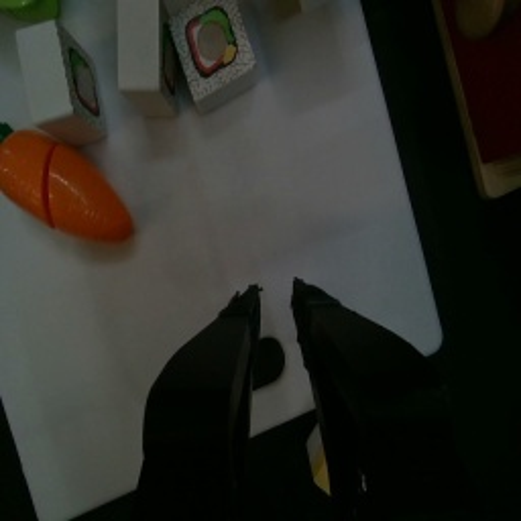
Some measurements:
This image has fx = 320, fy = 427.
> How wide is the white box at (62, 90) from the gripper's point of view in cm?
3.9
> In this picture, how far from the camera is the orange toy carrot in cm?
17.7
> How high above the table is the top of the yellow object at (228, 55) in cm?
2.4
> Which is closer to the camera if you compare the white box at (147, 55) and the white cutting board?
white box
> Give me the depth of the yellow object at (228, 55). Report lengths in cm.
18.0
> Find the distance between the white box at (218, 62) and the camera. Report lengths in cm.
18.1
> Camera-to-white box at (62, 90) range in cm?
16.8
